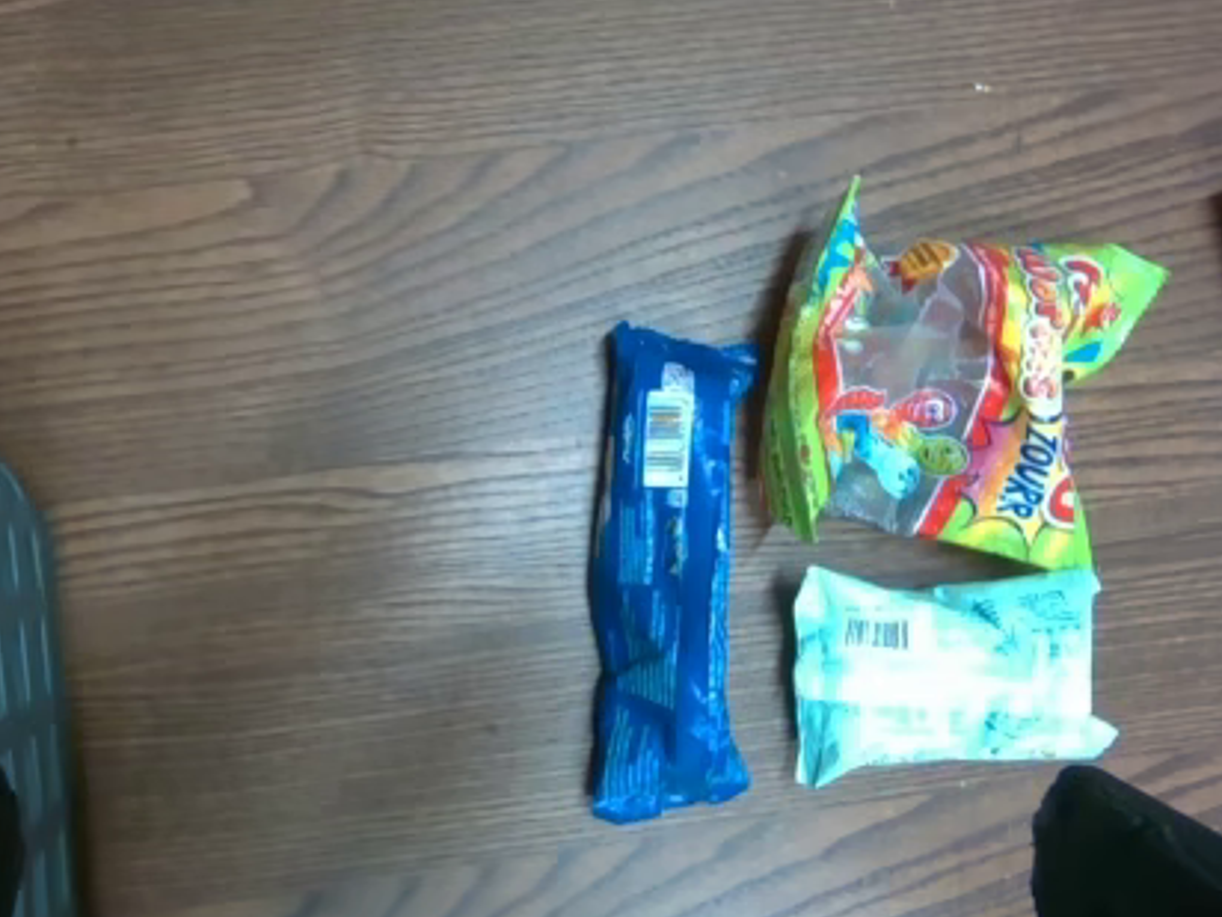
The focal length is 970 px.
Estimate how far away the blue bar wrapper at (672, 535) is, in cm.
36.6
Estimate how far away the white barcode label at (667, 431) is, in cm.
36.6
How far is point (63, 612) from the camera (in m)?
0.374
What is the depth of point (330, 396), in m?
0.385
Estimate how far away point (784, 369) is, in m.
0.364
